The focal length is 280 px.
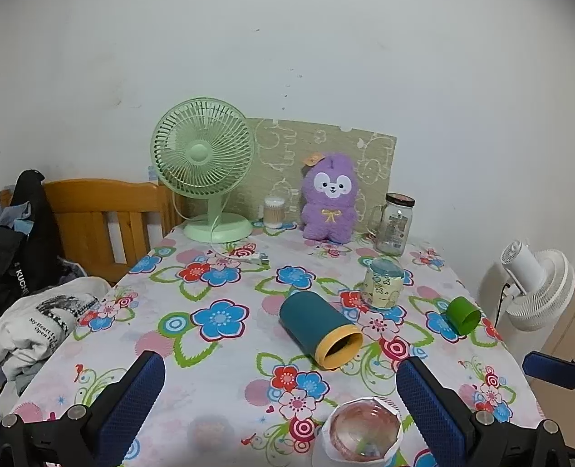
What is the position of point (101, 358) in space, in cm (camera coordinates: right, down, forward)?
(-24.6, 15.6, 28.0)

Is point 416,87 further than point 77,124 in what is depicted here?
No

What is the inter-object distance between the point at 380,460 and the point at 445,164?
770 millimetres

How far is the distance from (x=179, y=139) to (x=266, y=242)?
0.306m

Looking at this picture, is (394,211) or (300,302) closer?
(300,302)

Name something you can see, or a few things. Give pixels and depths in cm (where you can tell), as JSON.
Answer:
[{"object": "wooden headboard", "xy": [103, 211], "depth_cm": 76.4}, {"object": "beige patterned board", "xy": [367, 147], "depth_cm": 70.5}, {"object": "plain white wall", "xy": [321, 39], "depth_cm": 60.3}, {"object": "white standing fan", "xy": [539, 288]}]

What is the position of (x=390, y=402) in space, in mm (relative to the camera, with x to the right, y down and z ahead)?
(124, 191, 264)

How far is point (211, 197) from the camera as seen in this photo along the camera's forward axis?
59.4 centimetres

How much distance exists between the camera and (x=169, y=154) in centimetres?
52.0

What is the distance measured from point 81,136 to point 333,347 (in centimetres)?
96.4

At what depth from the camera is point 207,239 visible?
635 millimetres

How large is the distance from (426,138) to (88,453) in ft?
2.750

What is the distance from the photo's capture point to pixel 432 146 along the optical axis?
0.684 m

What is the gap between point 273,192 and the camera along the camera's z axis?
0.766 metres

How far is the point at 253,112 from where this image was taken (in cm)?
68.9

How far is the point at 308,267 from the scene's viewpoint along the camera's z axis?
1.822ft

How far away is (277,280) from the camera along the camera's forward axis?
50.2 cm

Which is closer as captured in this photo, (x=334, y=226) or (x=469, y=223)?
(x=334, y=226)
